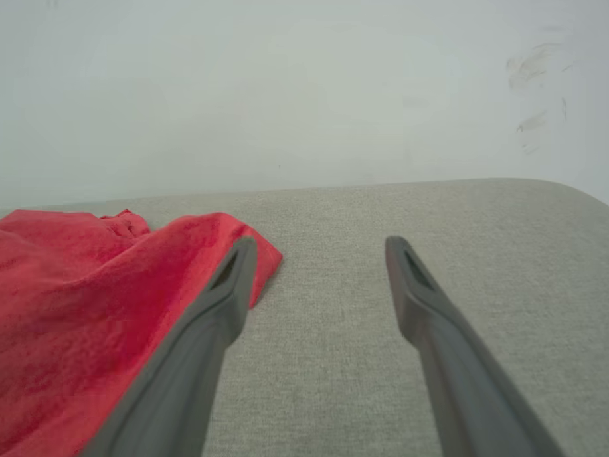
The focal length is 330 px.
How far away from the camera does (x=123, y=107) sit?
55.5cm

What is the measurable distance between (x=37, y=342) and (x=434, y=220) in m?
0.321

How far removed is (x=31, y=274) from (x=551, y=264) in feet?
1.188

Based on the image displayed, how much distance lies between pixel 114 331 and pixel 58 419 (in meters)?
0.050

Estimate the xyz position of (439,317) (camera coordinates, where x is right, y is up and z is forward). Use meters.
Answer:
(0.032, -0.021, 0.074)

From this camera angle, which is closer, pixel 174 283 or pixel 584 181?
pixel 174 283

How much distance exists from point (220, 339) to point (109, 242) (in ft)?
0.650

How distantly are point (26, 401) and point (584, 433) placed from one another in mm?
284

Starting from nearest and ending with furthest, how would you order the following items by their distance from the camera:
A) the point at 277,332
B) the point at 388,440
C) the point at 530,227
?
the point at 388,440, the point at 277,332, the point at 530,227

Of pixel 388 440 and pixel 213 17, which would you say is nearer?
pixel 388 440

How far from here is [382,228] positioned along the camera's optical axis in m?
0.315

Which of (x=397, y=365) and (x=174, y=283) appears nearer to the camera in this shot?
(x=397, y=365)

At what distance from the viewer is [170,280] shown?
8.94 inches

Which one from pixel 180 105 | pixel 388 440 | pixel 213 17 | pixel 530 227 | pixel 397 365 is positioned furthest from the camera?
pixel 180 105

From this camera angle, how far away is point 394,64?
498 millimetres

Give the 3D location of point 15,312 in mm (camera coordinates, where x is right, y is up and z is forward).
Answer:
(-147, -43, 164)

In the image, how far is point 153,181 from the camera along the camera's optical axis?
0.624 m

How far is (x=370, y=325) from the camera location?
0.708ft

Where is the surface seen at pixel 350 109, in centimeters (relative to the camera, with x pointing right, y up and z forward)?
(7.7, 20.0, 53.7)

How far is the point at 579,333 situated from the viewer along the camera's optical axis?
0.201 meters

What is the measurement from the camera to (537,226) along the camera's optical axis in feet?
1.000

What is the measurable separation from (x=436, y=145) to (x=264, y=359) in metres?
0.498

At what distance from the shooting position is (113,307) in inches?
7.82
